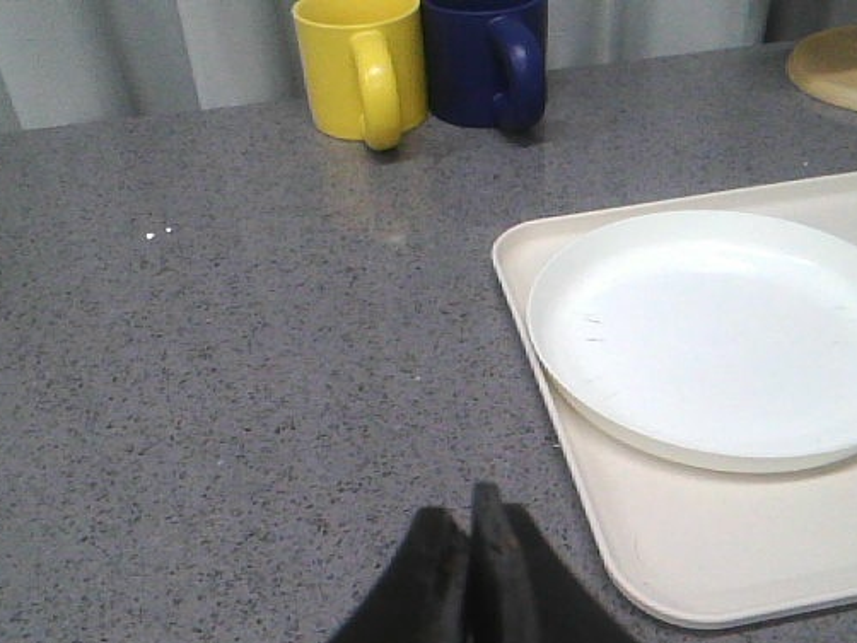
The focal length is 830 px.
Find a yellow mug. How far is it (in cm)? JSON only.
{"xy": [361, 52], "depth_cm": 53.6}
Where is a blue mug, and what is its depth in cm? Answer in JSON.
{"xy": [483, 43], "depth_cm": 55.7}
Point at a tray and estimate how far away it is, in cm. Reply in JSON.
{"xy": [711, 550], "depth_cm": 31.8}
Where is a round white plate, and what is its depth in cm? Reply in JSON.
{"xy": [733, 341], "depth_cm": 40.5}
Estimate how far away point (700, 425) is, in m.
0.364
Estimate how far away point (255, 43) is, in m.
0.634
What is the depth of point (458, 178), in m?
0.547
